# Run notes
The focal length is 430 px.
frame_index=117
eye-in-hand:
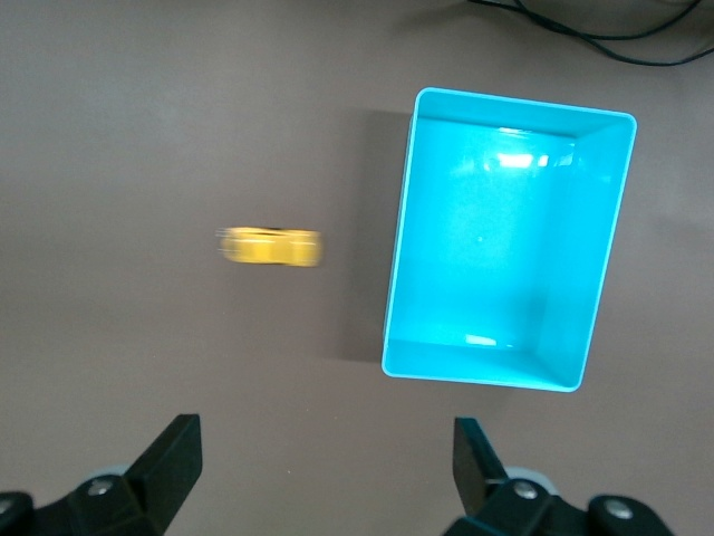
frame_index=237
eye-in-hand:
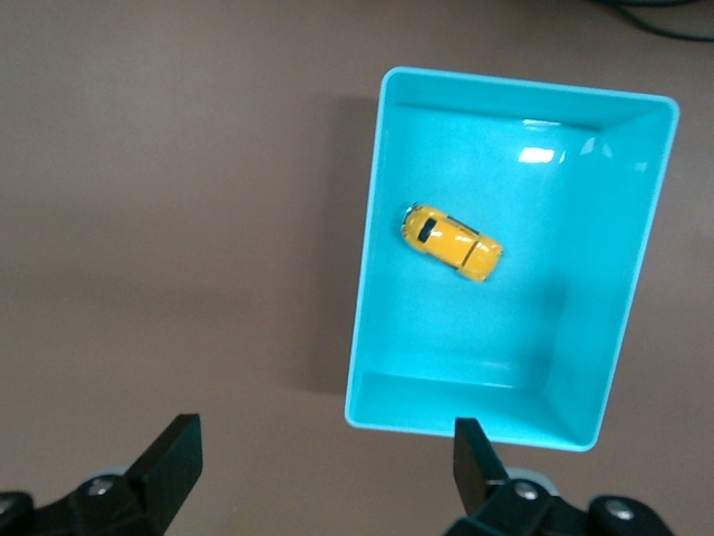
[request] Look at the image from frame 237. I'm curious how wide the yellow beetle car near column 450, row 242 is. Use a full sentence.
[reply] The breadth of the yellow beetle car near column 450, row 242 is about 1.7in.
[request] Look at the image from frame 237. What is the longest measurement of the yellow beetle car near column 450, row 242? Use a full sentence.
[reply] The object referred to as the yellow beetle car near column 450, row 242 is roughly 4.1in long.
